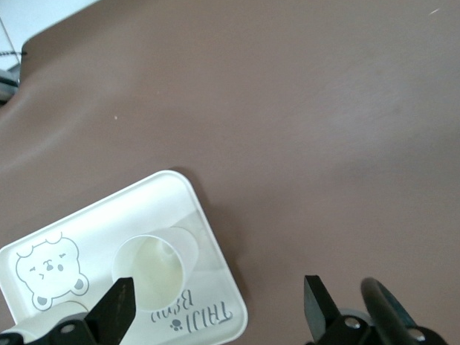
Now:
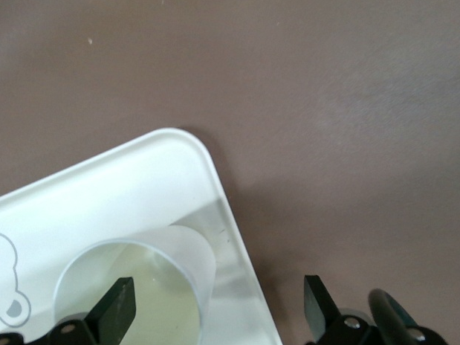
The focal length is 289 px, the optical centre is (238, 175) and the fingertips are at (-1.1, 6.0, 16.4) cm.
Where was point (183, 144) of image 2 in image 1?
[175, 178]
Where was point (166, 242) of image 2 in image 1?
[166, 235]
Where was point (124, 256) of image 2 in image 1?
[145, 245]
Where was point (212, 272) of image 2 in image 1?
[195, 253]
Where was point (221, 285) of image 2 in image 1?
[202, 261]
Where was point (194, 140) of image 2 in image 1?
[181, 176]
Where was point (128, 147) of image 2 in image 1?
[142, 182]
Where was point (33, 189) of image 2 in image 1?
[88, 210]
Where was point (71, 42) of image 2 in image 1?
[104, 118]
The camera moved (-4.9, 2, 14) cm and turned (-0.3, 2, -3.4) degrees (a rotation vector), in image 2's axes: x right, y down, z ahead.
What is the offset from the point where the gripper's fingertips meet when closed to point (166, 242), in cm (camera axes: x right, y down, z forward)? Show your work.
In image 1: (166, 235)
Lens distortion: small, but the shift is too small to rely on once the turn is undone
Estimated depth ≈ 17.1 cm
Right of the camera = (x − centre x) × depth / focal length = (166 − 238) × 17.1 / 289 = -4.3 cm
Down from the camera = (y − centre y) × depth / focal length = (242 − 175) × 17.1 / 289 = 4.0 cm
Offset = (right, down, depth) − fingertips = (-4.3, 4.0, 17.1) − (-1.1, 6.0, 16.4) = (-3.2, -2.0, 0.7) cm
Between the fingers? no
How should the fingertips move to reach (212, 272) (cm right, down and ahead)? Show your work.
In image 1: (195, 253)
Lens distortion: small
Without the rotation = (195, 253) rotated by (0.3, -2, 3.4) degrees = (180, 249)
Disparity in x = 180 − 212 = -32 px
Pixels from centre = 180 − 238 = -58 px
Depth = (focal length × move right − pixels from centre × move ahead) / disparity = (289 × (-4.9) − (-58) × 14) / (-32) = (-1416.1 − (-812)) / (-32) = -604.1 / (-32) = 18.9 cm
Right of the camera = (x − centre x) × depth / focal length = (212 − 238) × 18.9 / 289 = -1.7 cm
Down from the camera = (y − centre y) × depth / focal length = (272 − 175) × 18.9 / 289 = 6.3 cm
Offset = (right, down, depth) − fingertips = (-1.7, 6.3, 18.9) − (-1.1, 6.0, 16.4) = (-0.6, 0.3, 2.5) cm
Between the fingers? no
